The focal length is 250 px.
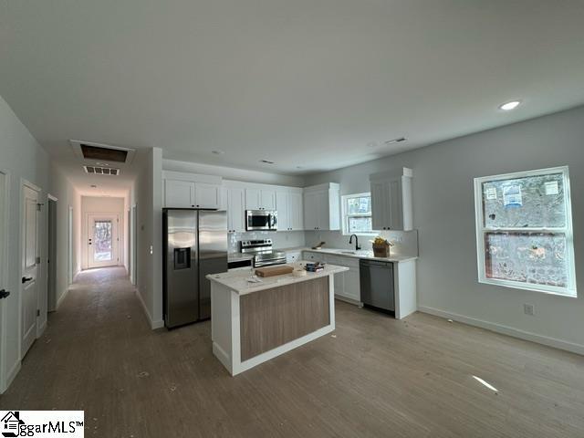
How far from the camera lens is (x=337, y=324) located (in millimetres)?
3824

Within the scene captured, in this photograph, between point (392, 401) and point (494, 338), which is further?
point (494, 338)

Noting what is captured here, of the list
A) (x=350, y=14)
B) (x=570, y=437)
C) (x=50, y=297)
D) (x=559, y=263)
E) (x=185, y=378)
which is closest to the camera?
(x=350, y=14)

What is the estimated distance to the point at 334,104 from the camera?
262 cm

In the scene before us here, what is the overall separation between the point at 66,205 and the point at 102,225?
4347 millimetres

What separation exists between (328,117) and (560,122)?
108 inches

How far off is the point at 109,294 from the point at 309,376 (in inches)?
217

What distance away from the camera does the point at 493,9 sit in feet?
4.88

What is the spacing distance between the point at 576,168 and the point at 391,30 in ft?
9.73

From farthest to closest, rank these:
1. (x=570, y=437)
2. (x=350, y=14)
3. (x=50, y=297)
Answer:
(x=50, y=297)
(x=570, y=437)
(x=350, y=14)

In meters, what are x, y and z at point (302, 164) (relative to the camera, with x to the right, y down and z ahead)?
(0.22, -1.15, 5.25)

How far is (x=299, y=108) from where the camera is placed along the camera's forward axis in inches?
105

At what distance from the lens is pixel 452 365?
2.69 m

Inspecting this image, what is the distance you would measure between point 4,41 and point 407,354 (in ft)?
14.5

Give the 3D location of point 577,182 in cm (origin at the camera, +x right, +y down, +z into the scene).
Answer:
(328, -42, 286)

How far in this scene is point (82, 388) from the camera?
2.40 meters

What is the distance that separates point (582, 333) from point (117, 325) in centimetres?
623

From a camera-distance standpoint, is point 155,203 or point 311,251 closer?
point 155,203

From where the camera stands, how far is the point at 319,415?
2023 millimetres

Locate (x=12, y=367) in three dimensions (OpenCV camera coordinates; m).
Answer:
(-2.86, 1.51, 2.54)

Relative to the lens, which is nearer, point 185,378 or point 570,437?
point 570,437

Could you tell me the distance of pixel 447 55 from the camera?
73.4 inches

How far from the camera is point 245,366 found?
267 cm
